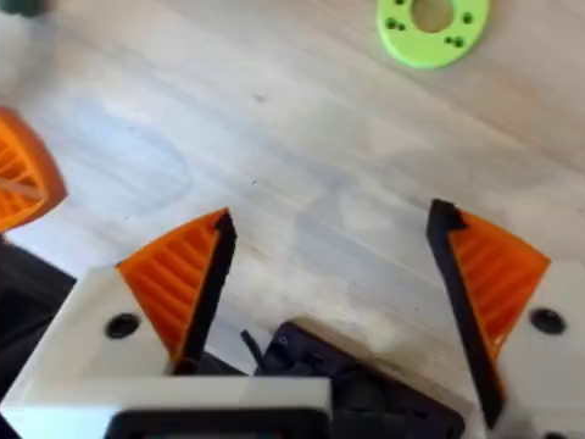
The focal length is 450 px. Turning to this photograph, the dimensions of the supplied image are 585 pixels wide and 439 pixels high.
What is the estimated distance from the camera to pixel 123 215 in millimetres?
448

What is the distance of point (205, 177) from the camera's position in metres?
0.431

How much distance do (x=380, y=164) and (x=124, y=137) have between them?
0.806ft

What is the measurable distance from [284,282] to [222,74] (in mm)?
203

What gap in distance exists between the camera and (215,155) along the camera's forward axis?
42.7cm

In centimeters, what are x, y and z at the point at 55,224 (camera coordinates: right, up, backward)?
(-23.5, -0.5, -46.1)

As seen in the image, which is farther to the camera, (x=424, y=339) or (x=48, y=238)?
(x=48, y=238)

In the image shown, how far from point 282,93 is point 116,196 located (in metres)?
0.191

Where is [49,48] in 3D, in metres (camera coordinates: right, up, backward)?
(-0.233, 0.165, -0.444)

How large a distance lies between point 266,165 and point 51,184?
7.70 inches

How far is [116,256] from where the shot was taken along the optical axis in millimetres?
454

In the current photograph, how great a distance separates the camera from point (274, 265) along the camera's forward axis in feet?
1.407

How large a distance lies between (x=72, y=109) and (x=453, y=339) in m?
0.426

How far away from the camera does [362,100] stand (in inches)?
15.74

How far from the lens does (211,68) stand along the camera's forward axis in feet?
1.373

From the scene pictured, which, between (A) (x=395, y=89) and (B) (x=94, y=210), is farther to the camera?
(B) (x=94, y=210)

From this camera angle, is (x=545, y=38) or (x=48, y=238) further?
(x=48, y=238)

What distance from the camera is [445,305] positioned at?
408 mm

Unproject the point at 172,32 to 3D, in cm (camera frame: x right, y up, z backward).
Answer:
(-11.1, 17.5, -42.1)

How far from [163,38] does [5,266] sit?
4.395ft

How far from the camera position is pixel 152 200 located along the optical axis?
1.447 ft
